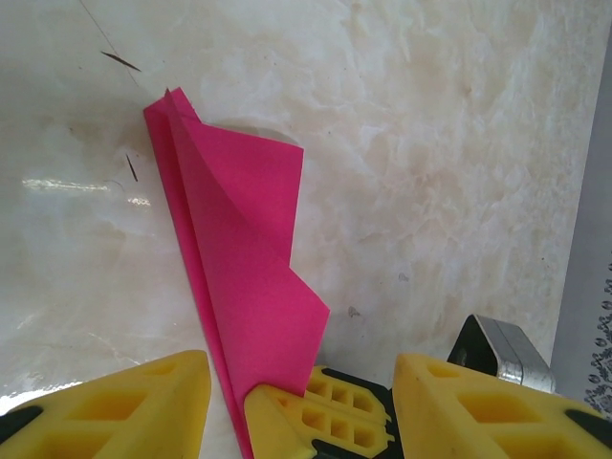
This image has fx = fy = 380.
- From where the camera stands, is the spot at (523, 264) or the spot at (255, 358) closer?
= spot at (255, 358)
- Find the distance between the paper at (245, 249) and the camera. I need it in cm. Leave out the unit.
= 14.7
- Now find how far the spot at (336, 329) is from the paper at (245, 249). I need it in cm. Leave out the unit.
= 10.3
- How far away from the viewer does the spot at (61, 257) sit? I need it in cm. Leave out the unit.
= 12.6
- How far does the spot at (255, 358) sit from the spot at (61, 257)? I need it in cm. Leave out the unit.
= 8.3
